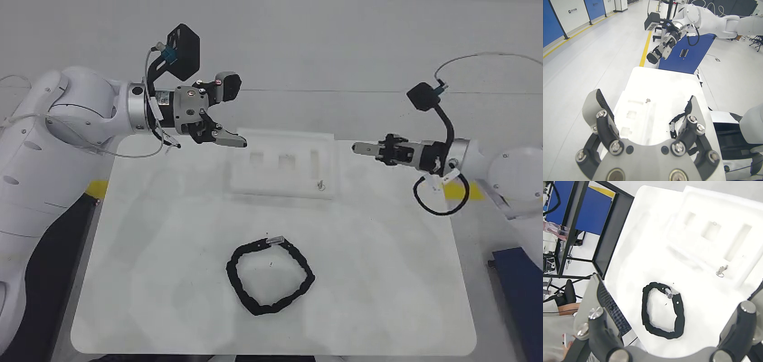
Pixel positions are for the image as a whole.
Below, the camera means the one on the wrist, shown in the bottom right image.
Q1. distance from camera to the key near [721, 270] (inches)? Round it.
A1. 13

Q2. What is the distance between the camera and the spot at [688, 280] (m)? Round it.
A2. 0.44

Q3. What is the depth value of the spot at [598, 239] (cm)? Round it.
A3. 258

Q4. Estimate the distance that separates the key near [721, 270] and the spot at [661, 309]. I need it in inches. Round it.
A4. 11

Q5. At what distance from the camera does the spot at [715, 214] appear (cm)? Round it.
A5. 36

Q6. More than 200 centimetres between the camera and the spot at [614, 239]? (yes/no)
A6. No.

